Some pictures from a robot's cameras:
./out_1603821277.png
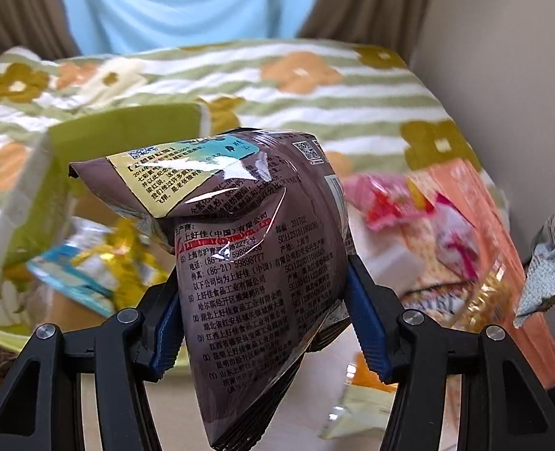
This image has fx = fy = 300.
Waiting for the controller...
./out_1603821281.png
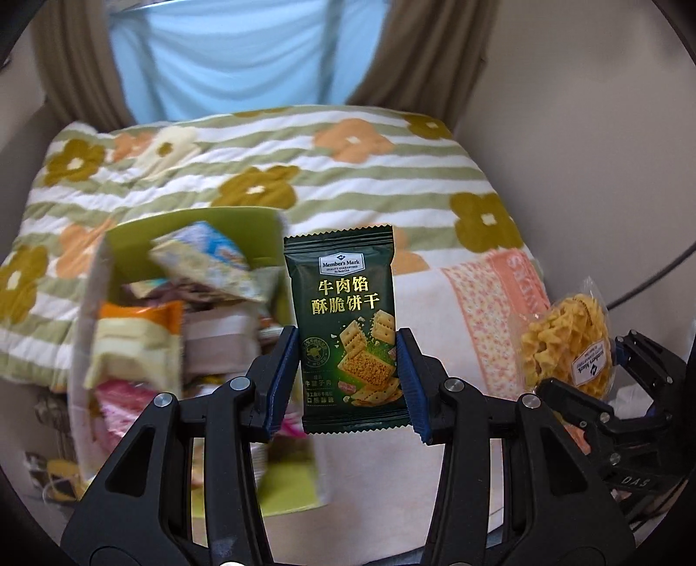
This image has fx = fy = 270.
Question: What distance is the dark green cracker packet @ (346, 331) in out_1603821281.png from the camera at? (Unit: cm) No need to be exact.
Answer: 12

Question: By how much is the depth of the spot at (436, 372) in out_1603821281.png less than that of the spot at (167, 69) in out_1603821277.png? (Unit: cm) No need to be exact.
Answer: 84

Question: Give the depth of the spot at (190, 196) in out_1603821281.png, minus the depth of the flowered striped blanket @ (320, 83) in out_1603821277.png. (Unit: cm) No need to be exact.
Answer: -23

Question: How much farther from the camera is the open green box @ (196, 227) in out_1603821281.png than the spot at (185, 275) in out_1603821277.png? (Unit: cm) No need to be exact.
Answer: 16

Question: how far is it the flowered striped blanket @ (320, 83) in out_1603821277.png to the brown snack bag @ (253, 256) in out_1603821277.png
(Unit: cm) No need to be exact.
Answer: 97

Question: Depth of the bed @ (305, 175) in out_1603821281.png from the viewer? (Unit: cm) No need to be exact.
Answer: 77

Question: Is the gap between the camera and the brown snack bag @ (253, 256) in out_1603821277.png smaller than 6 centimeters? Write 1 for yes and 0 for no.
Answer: 0

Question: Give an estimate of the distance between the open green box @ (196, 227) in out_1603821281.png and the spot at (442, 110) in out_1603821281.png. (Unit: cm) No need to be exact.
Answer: 137

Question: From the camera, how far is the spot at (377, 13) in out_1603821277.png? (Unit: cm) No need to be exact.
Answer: 108

